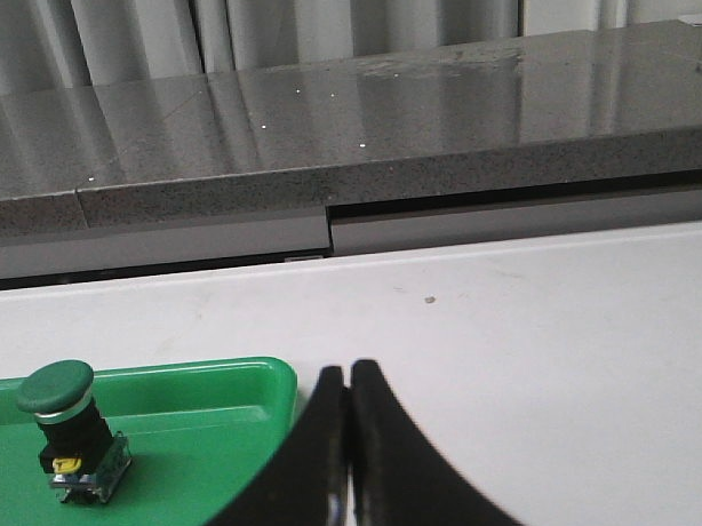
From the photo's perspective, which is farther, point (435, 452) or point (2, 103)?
point (2, 103)

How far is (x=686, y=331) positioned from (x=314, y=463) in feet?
1.36

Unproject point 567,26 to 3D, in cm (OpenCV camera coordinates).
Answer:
(41.9, -45.7, 109.5)

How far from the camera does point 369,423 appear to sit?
0.09 m

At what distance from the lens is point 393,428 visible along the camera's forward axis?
0.282 ft

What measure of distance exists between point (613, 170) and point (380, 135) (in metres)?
0.22

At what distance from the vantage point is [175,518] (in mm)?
309

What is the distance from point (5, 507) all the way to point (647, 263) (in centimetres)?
50.5

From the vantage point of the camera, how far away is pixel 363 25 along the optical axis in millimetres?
1142

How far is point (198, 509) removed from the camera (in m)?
0.31

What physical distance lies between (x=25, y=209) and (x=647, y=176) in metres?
0.58

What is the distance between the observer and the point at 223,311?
1.615ft

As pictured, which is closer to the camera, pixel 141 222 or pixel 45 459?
pixel 45 459

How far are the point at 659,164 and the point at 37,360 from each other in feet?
1.83

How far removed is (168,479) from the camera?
334 millimetres

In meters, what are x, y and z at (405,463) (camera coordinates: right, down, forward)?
(0.007, 0.027, 0.076)

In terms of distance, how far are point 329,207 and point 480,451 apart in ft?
0.97

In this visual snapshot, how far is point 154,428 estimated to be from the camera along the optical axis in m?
0.37

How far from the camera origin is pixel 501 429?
0.34 meters

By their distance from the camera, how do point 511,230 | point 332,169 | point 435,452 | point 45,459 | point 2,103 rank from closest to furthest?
point 435,452, point 45,459, point 332,169, point 511,230, point 2,103

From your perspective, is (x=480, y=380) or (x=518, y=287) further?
(x=518, y=287)

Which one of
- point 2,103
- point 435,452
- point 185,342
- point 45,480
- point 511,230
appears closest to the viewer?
point 435,452

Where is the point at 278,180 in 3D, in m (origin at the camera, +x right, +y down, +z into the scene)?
(-0.066, -0.076, 0.511)
